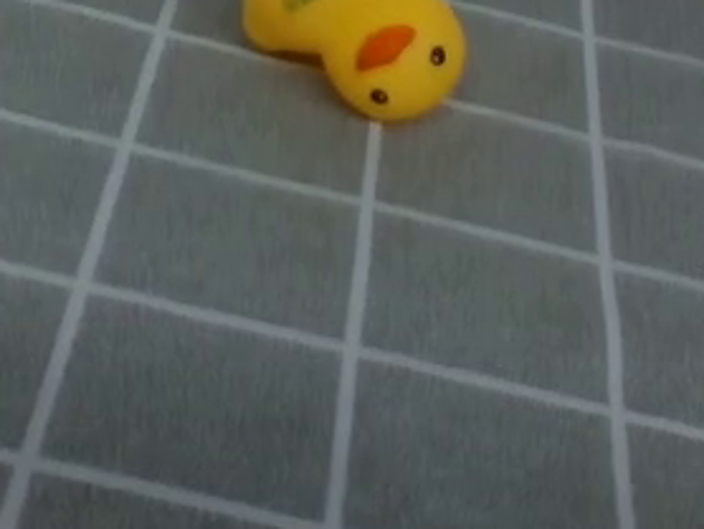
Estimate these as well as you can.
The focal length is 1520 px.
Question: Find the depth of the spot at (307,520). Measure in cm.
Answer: 23.9 cm

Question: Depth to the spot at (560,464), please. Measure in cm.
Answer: 26.0 cm

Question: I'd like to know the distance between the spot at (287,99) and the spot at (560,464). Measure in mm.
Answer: 97 mm

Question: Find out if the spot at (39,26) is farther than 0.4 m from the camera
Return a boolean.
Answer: false

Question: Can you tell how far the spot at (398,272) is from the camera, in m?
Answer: 0.283 m

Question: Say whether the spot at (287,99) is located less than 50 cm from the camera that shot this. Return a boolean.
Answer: true

